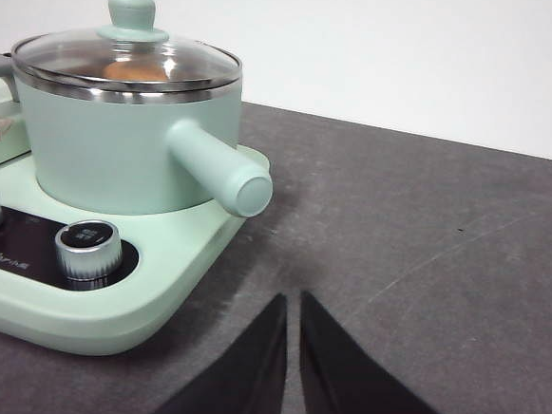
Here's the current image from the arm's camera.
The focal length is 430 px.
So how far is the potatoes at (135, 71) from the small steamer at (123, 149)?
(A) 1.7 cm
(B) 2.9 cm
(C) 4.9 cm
C

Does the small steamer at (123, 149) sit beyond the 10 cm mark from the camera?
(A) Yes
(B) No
A

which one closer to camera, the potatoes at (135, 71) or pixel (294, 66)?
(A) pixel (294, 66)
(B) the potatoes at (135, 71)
B

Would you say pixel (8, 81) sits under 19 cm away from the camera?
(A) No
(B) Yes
A

